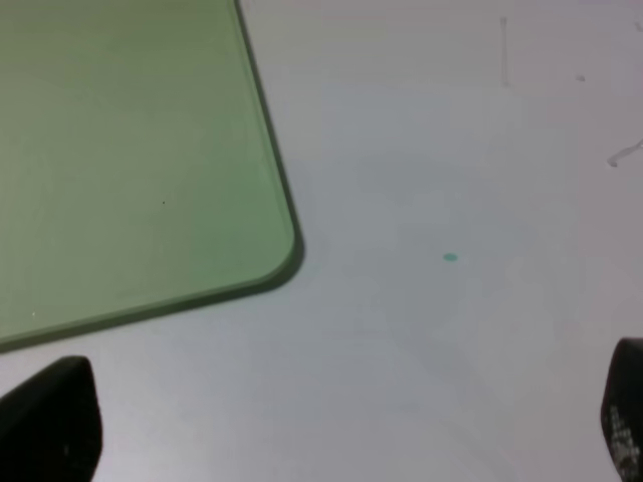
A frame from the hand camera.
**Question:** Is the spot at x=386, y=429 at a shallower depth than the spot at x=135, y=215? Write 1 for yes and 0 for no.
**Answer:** 1

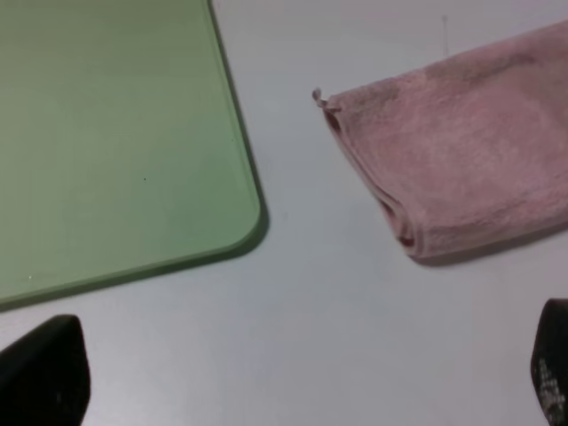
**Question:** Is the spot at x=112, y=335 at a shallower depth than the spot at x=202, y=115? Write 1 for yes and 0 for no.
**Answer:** 1

